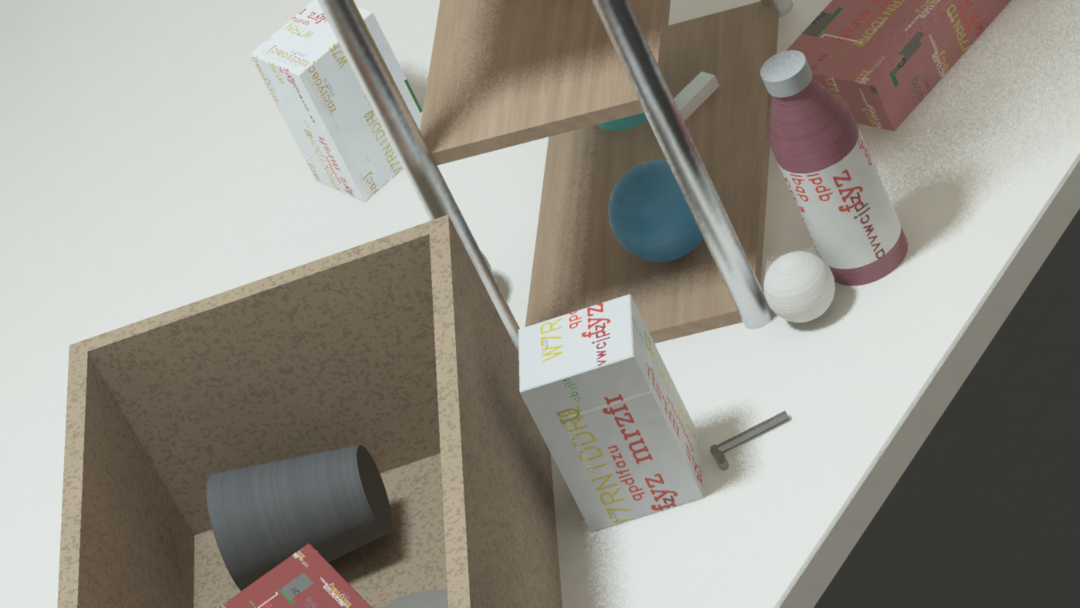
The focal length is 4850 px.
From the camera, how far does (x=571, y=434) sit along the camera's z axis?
297.5 centimetres

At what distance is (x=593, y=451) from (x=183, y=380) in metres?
0.284

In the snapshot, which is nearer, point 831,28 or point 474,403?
point 474,403

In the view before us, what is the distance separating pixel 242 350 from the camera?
3078 mm

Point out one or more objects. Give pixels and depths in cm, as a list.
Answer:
- ball (653, 214): 314.1 cm

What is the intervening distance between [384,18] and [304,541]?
24.48 inches

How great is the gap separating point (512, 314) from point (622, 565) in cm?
22.6

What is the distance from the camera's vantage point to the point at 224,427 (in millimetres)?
3116

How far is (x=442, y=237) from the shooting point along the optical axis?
3021 millimetres

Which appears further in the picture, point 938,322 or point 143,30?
point 143,30

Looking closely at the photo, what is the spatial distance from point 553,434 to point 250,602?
0.213 metres

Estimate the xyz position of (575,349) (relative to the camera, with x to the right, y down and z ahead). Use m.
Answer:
(0.022, 0.028, 2.964)

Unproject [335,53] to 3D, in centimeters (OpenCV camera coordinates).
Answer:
(-14.1, -17.2, 333.1)

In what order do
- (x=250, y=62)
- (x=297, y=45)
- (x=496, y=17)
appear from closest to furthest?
(x=496, y=17) → (x=297, y=45) → (x=250, y=62)

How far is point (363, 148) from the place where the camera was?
11.060ft

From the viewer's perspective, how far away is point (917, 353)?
3.037 metres

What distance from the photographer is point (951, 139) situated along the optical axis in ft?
10.460

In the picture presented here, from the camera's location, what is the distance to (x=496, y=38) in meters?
3.124
